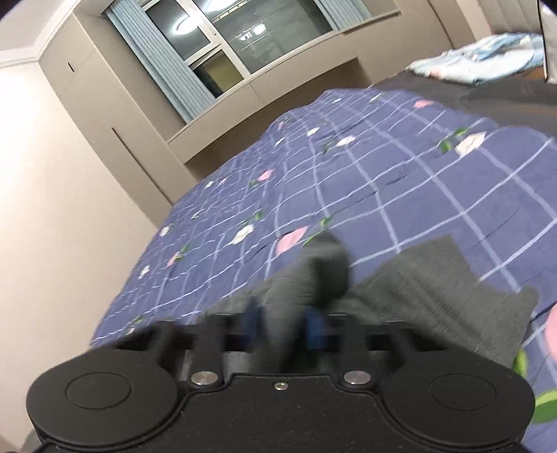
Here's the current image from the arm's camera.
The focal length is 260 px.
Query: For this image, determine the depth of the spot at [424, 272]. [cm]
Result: It's roughly 13.3 cm from the lens.
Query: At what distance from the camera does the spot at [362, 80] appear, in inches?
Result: Estimated at 53.0 in.
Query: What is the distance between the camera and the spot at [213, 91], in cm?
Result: It's roughly 185.4 cm from the lens.
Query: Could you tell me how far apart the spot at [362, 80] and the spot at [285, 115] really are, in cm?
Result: Around 75.2 cm.
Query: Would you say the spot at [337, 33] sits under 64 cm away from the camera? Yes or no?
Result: no
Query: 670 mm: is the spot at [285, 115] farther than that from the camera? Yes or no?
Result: yes
